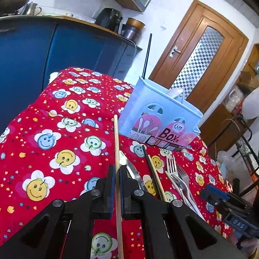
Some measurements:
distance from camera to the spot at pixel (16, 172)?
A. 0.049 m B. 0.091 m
B

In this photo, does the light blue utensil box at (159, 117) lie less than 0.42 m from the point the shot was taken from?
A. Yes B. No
A

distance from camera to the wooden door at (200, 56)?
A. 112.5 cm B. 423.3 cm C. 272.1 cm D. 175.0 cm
A

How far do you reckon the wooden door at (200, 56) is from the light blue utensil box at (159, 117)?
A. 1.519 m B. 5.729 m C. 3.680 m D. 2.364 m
A

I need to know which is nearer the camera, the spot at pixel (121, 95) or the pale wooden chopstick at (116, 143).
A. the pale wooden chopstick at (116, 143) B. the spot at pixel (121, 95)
A

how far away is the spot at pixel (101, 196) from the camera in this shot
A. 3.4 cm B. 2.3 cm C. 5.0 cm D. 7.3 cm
D

